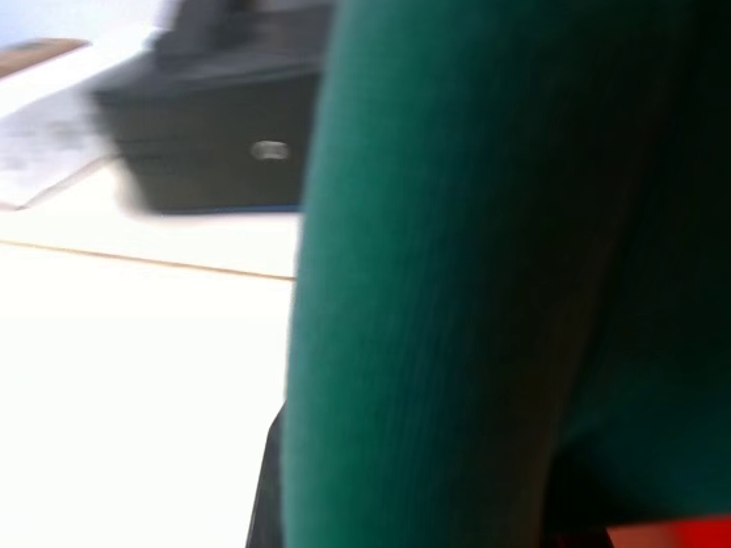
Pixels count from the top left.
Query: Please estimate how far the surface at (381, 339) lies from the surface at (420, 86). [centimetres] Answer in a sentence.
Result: I'd say 2.8 cm.
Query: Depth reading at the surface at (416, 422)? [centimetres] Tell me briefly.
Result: About 6.0 cm.
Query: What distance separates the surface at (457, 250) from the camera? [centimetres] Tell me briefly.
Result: Close to 6.0 cm.
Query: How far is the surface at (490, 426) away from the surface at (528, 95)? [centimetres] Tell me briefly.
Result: Approximately 3.8 cm.
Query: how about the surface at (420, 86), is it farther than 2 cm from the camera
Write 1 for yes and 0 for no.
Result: 1
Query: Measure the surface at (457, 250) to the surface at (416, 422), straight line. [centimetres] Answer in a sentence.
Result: I get 2.0 cm.
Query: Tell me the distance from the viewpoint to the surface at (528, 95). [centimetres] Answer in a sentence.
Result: Its depth is about 5.9 cm.
